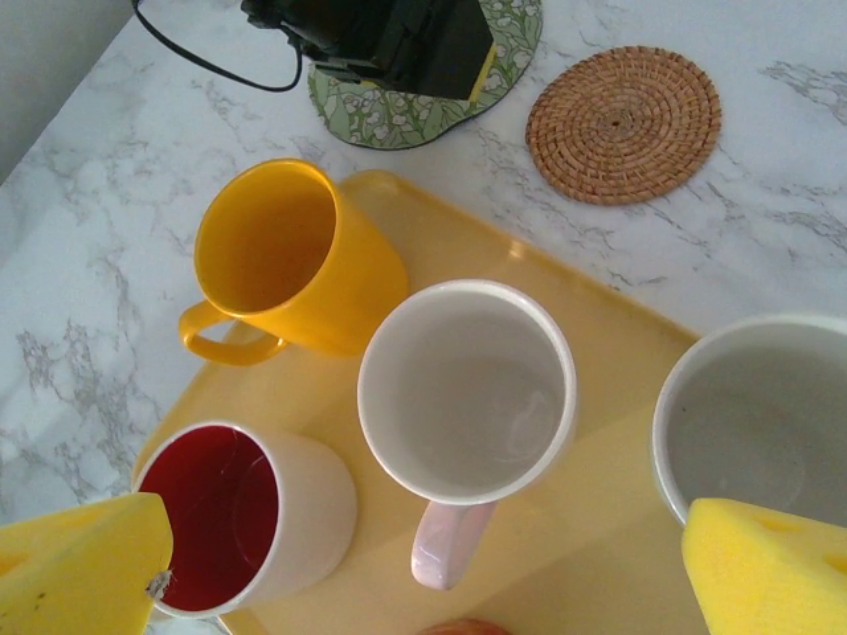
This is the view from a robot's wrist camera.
Measured at the fingertips, my distance to the pale-rimmed cup located at (x=761, y=425) is twenty-one centimetres.
